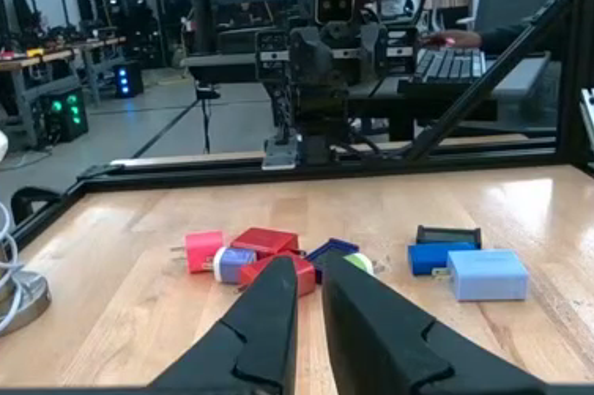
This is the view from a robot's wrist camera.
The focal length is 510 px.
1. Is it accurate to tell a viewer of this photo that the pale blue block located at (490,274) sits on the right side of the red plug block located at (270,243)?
yes
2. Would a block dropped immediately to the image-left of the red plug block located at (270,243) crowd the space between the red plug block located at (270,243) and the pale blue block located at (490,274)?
no
